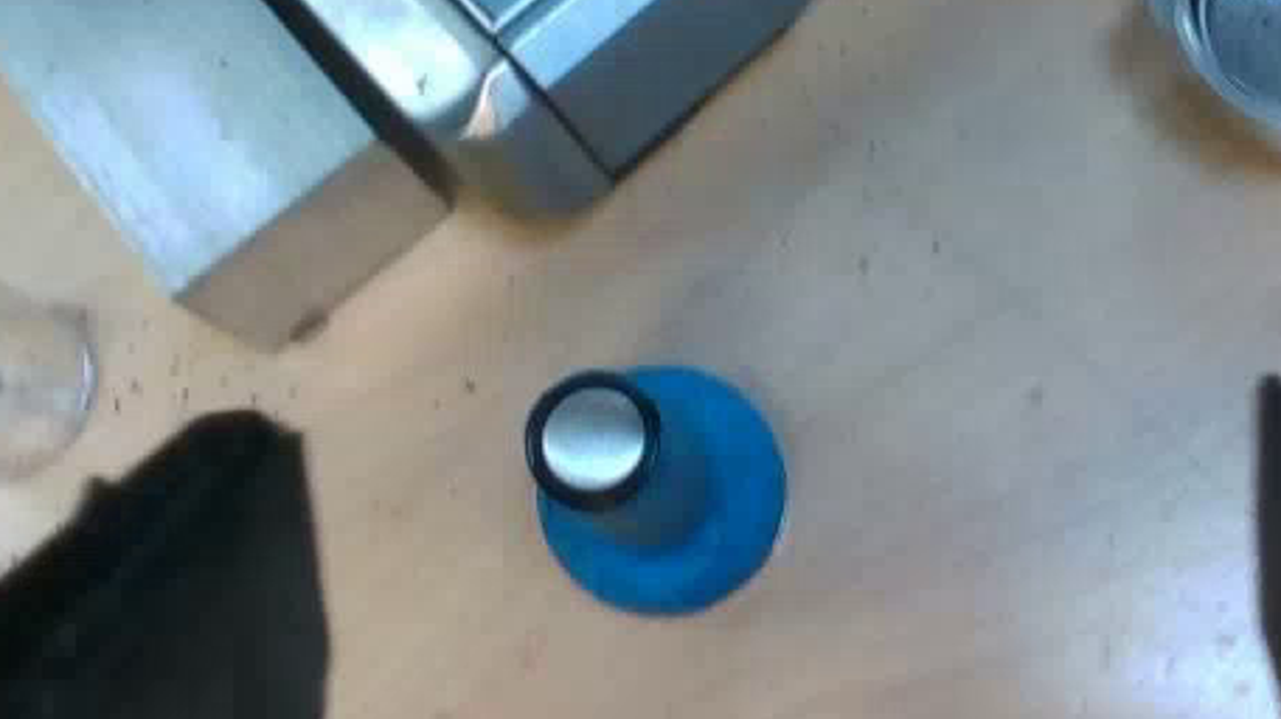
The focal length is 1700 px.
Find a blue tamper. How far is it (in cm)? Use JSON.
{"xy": [655, 462], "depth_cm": 29.1}
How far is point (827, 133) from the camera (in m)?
0.382
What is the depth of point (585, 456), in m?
0.292
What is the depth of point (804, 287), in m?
0.371
